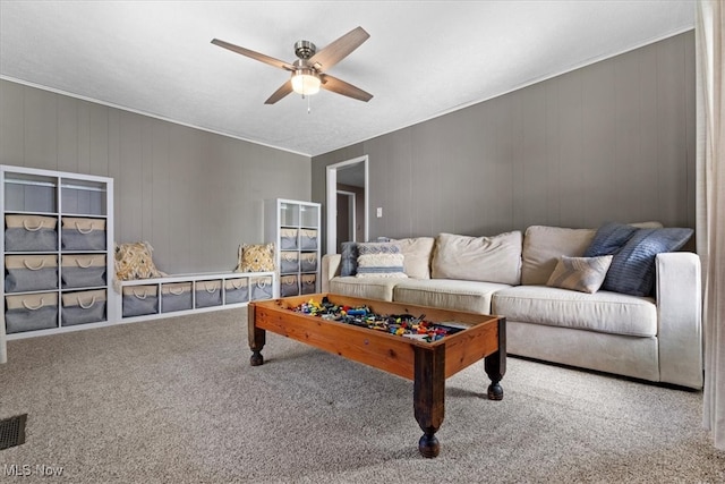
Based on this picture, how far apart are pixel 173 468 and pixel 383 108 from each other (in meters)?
3.41

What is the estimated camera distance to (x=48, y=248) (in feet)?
9.34

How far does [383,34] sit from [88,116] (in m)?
3.06

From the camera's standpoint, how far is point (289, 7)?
2.03 metres

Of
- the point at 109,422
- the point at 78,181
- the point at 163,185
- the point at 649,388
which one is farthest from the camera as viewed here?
the point at 163,185

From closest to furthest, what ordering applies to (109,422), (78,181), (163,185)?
(109,422) → (78,181) → (163,185)

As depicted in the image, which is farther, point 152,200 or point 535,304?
point 152,200

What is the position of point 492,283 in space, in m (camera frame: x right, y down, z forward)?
(1.06, 0.34, 2.70)

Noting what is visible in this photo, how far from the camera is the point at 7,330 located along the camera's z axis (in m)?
2.66

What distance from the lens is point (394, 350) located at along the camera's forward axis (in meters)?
1.27

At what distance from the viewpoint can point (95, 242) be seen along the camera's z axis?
3.11m

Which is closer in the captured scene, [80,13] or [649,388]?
[649,388]

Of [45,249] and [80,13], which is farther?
[45,249]

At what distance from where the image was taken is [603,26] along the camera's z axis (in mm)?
2262

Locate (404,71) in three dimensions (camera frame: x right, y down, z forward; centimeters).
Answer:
(36, -145, 281)

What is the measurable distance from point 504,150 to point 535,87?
0.58 m

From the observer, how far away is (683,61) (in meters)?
2.30

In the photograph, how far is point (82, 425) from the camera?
1.37 m

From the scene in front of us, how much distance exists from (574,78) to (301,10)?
2.30 m

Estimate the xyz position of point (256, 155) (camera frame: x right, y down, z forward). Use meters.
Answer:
(-1.49, -1.21, 4.63)

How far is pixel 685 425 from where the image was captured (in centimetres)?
136

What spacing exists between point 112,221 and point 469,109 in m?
3.77

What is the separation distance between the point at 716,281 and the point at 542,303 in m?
1.00
